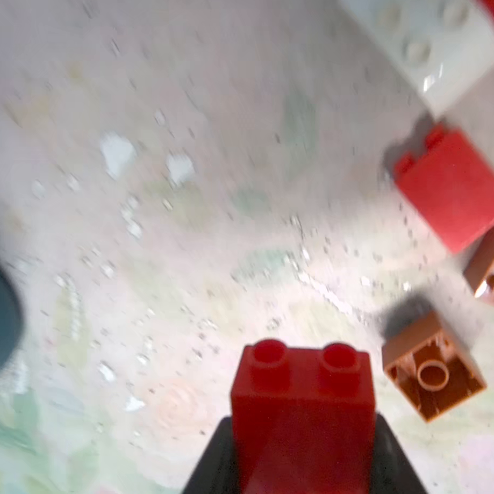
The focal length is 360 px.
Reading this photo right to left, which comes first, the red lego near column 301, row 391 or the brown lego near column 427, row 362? The brown lego
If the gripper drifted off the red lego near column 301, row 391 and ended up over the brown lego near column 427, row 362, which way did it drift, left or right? Right
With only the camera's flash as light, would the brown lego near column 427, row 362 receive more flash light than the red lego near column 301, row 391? No
